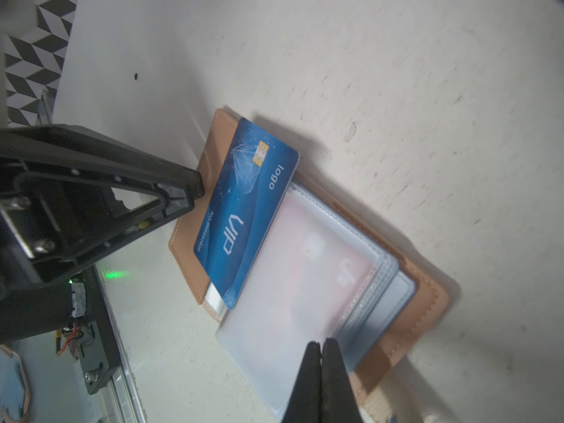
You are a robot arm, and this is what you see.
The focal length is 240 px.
* **sideways and up-down fingertip shift to the blue VIP card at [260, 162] (cm; count right and down as positive):** (-1.9, -6.0)
* **the blue VIP card forward distance from tips along the gripper's pointing direction (cm):** 4.8
